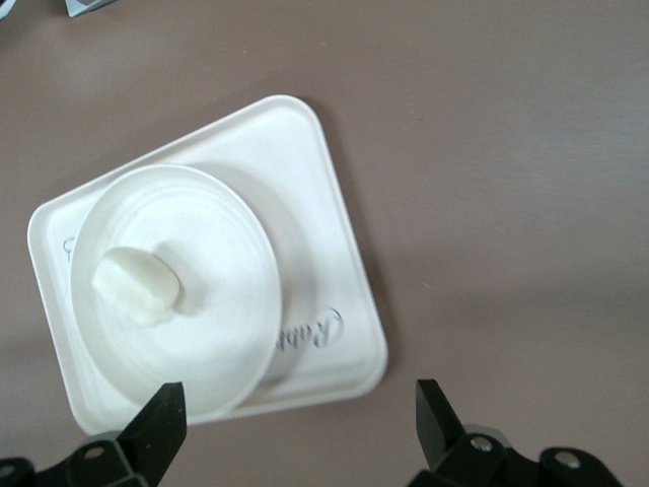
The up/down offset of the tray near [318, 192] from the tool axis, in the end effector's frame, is 83 mm up.
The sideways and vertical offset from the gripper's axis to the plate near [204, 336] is 87 mm left and 31 mm down.
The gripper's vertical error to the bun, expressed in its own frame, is 16 mm up.
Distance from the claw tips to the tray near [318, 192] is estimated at 151 mm.
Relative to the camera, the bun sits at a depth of 283 mm.
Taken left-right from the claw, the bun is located 126 mm left.
